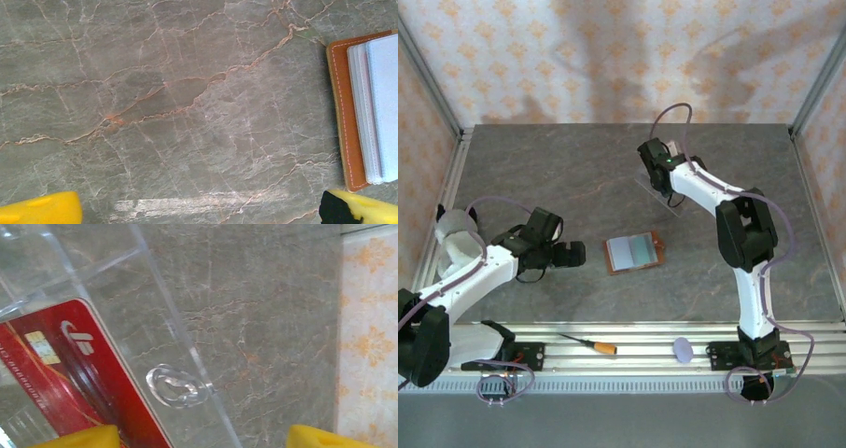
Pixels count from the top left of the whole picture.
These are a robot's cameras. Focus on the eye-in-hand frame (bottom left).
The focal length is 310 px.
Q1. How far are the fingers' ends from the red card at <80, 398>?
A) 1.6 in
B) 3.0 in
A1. A

